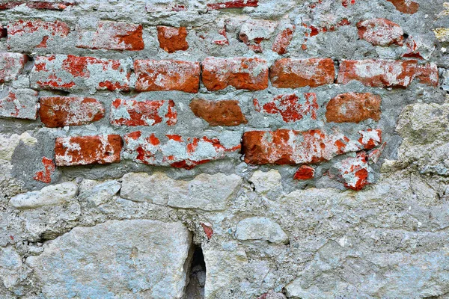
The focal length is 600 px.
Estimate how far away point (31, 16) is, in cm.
112.3
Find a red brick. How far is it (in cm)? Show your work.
Position in the image: (302, 146)
Opposite edges: (244, 149), (380, 141)
Size in pixels = √((380 - 244)² + (149 - 141)²) = 136 px
Physical size ≈ 26.0 cm
Distance = focal length · physical size / size in pixels = 600 · 26.0 / 136 = 114.7 cm
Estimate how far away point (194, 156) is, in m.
1.13
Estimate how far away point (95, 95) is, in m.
1.13
